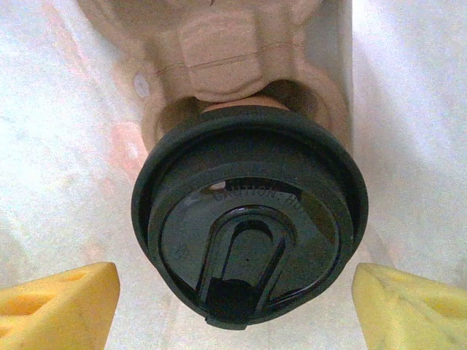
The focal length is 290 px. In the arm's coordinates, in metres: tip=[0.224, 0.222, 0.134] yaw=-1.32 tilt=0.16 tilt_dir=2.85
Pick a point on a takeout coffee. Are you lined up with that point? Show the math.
Takeout coffee: pixel (248, 226)
Where the gripper would land: (237, 266)
Error right in the image ~ 0.003 m
Error up in the image ~ 0.017 m
Image right, in the arm's axes = (cos(yaw), sin(yaw)) = (cos(-1.32), sin(-1.32)) = (0.248, -0.969)
Image up, in the arm's axes = (-sin(yaw), cos(yaw)) = (0.969, 0.248)
Move = error right * image right + error up * image up = 0.003 * (0.248, -0.969) + 0.017 * (0.969, 0.248) = (0.017, 0.001) m
Goal = tip + move = (0.224, 0.222) + (0.017, 0.001) = (0.241, 0.223) m
Length of the move = sqrt(0.017**2 + 0.001**2) = 0.017 m
Lined up (within 0.02 m)? 0.017 < 0.02, so yes
